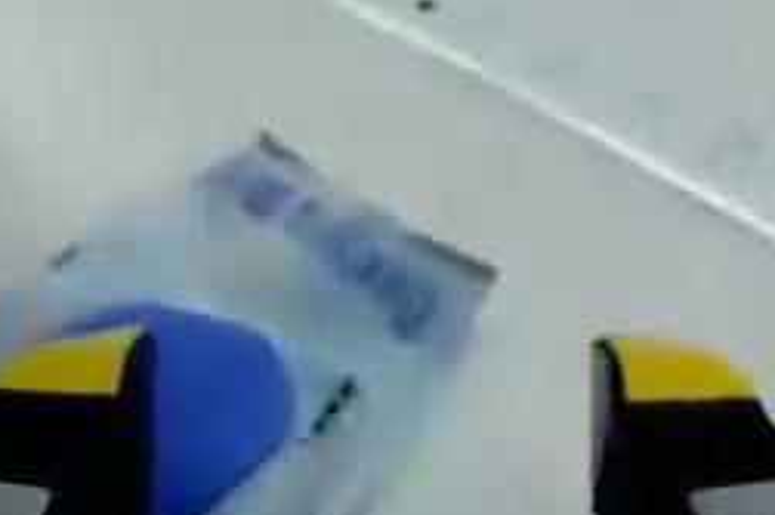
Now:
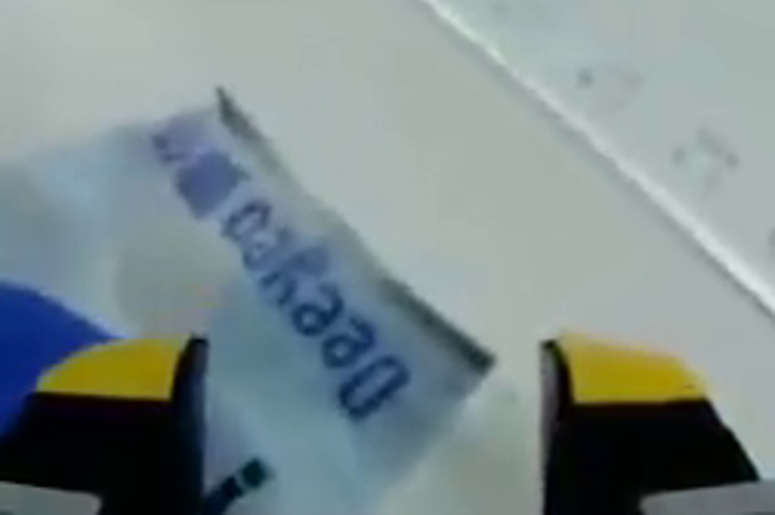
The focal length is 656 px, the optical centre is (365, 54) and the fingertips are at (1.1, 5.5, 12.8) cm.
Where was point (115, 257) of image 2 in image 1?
[207, 266]
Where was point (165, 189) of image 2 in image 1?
[234, 211]
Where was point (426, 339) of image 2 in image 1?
[447, 268]
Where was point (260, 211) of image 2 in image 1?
[310, 210]
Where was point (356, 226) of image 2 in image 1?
[381, 204]
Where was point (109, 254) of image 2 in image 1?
[202, 265]
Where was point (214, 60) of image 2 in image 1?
[243, 110]
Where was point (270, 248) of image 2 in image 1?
[321, 233]
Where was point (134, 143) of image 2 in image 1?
[203, 183]
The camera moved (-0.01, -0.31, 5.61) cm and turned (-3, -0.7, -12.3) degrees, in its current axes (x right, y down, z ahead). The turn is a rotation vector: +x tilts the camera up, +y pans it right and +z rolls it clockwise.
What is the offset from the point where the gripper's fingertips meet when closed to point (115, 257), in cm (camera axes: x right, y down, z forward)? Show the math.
Match in image 1: (207, 266)
Lens distortion: too large to triangulate
Estimated depth ~ 13.7 cm
Right of the camera ~ -5.7 cm
Down from the camera ~ 4.6 cm
From the fingertips = (right, down, depth) - fingertips = (-5.7, 4.6, 13.7) - (1.1, 5.5, 12.8) = (-6.8, -0.9, 0.9) cm
Between the fingers? no
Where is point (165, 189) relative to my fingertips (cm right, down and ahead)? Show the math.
Match in image 1: (234, 211)
Lens distortion: small
Without the rotation = (234, 211) rotated by (3, 0.7, 12.3) degrees = (217, 145)
Shift in x = 217 - 165 = 52 px
Pixels from centre = 217 - 365 = -148 px
Depth = (focal length * move right - pixels from centre * move ahead) / shift = (656 * (-0.01) - (-148) * 5.61) / 52 = (-6.56 - (-830.28)) / 52 = 823.72 / 52 = 15.8 cm
Right of the camera ~ -5.1 cm
Down from the camera ~ 3.4 cm
From the fingertips = (right, down, depth) - fingertips = (-5.1, 3.4, 15.8) - (1.1, 5.5, 12.8) = (-6.2, -2.1, 3.0) cm
Between the fingers? no
